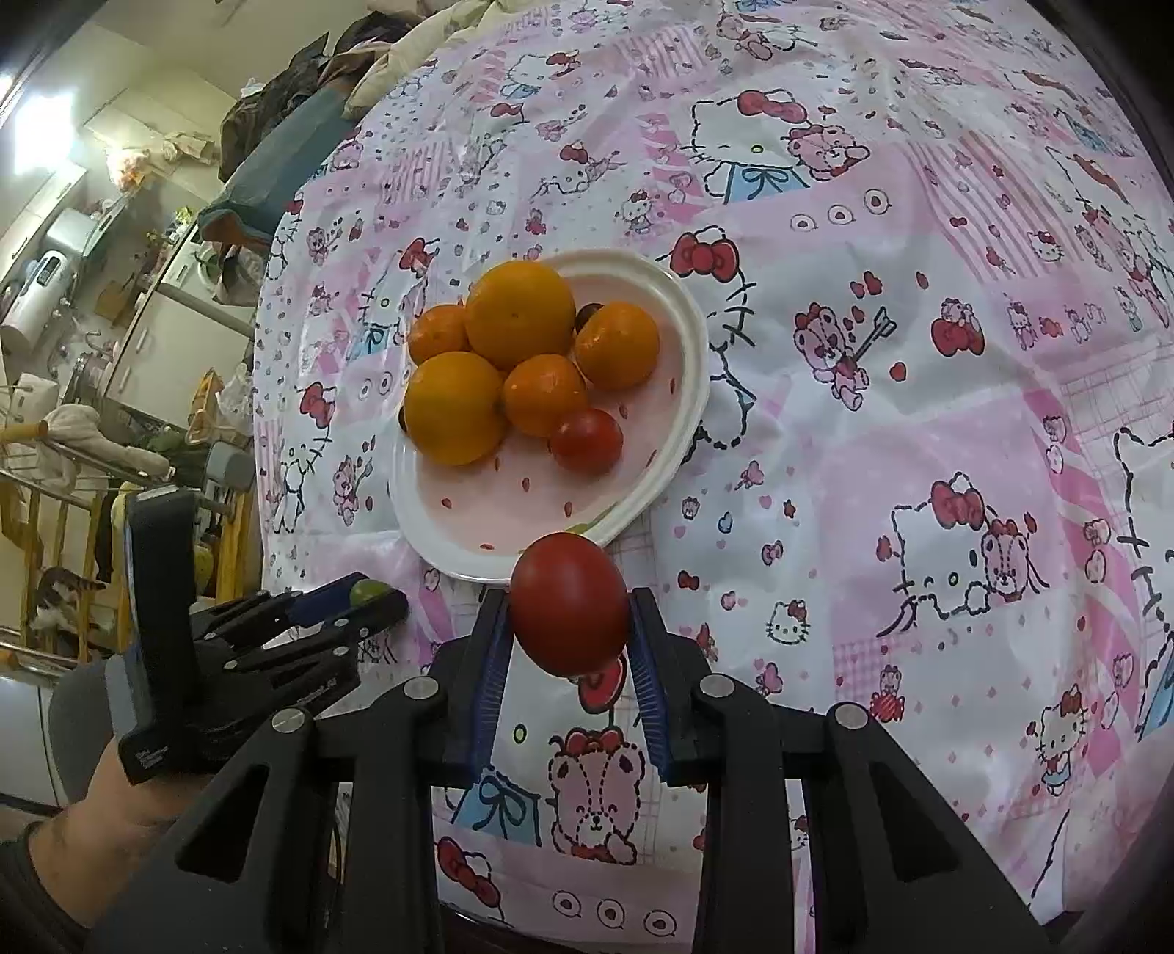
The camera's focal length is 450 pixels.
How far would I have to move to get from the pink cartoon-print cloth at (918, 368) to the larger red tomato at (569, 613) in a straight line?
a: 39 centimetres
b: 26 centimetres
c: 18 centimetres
c: 18 centimetres
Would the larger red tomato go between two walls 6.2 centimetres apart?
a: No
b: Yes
b: Yes
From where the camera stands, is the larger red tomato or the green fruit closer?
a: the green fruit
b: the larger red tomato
b: the larger red tomato
